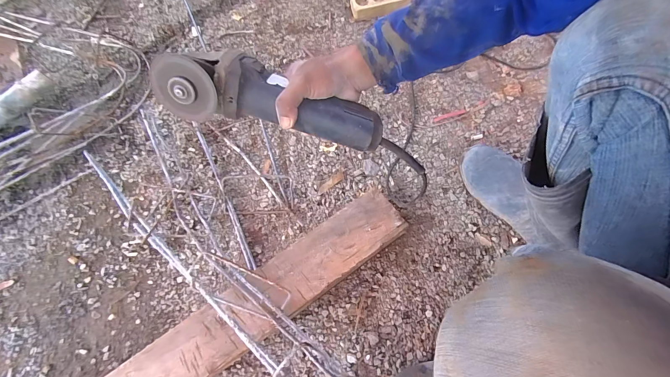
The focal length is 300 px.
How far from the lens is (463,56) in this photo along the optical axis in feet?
1.136

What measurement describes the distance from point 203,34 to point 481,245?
861 mm

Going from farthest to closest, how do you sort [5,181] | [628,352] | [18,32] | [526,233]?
[18,32] > [5,181] > [526,233] > [628,352]

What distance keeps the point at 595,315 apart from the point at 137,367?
0.574 meters

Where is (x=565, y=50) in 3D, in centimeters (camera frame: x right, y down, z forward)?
(20.8, -12.4, 26.8)

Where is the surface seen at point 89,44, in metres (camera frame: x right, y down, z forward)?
(-0.637, -0.374, 0.771)

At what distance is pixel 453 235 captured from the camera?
1.870 ft

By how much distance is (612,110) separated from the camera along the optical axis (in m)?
0.237

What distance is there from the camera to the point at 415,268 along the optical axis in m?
0.550

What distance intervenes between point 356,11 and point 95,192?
30.08 inches

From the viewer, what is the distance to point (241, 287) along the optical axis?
489 millimetres

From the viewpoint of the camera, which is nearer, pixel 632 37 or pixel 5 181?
pixel 632 37

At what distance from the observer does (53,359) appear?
51.4 centimetres

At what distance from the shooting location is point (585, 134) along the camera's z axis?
27.0 centimetres

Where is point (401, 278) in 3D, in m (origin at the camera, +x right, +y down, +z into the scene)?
(0.121, 0.165, 0.543)

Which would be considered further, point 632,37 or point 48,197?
point 48,197

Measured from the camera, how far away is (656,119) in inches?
8.79

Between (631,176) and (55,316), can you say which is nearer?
(631,176)

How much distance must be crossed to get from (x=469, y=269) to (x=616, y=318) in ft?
1.453

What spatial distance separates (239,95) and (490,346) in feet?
1.110

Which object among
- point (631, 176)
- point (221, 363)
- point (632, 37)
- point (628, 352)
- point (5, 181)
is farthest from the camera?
point (5, 181)

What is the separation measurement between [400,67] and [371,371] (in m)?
0.460

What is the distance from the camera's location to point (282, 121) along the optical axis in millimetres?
354
